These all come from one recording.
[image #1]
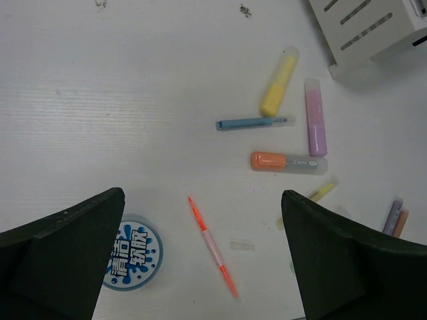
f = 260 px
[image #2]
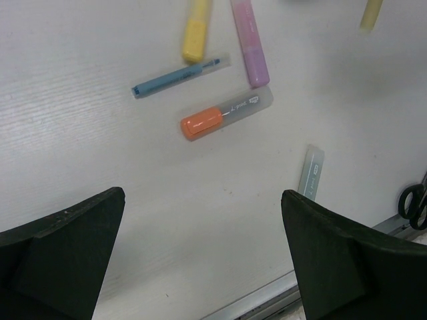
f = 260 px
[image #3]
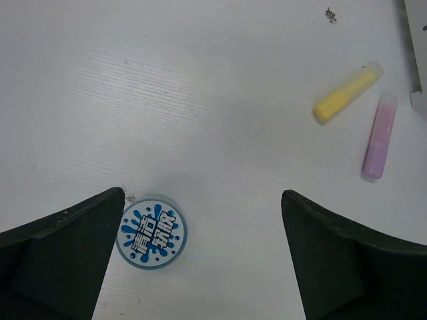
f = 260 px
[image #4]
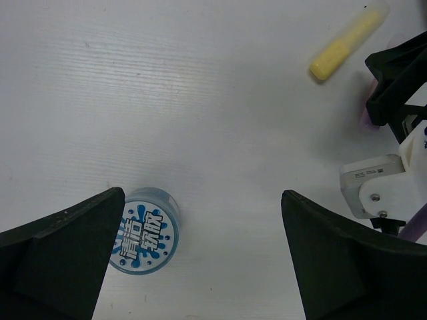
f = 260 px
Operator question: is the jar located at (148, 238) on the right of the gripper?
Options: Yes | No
No
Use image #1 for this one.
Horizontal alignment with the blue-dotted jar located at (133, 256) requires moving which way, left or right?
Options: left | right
left
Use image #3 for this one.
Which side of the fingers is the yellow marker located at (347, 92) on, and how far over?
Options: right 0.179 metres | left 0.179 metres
right 0.179 metres
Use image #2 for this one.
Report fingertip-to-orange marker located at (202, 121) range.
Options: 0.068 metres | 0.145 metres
0.145 metres
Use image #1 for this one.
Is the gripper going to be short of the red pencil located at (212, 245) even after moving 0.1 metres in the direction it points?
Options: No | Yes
No
